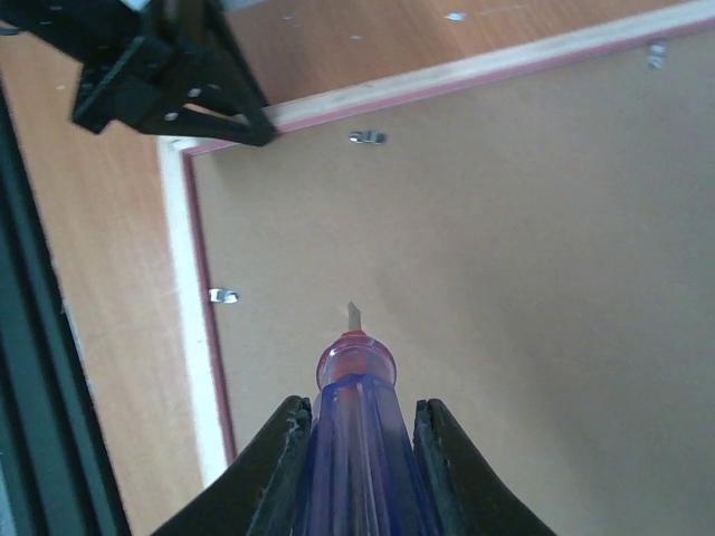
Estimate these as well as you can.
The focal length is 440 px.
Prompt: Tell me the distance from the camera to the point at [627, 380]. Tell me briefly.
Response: Roughly 24.6 cm from the viewpoint.

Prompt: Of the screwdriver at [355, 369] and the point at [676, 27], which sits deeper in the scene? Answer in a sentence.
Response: The point at [676, 27] is farther.

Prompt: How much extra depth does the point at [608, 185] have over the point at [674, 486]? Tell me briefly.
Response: About 3.6 cm further away.

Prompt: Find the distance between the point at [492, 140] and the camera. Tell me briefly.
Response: Close to 28.1 cm.

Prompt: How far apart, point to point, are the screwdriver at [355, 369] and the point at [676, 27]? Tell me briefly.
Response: Estimated: 32.9 cm.

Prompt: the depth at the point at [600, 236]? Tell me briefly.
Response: 26.3 cm or so.

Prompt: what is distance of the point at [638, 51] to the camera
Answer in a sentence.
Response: I'd estimate 28.5 cm.

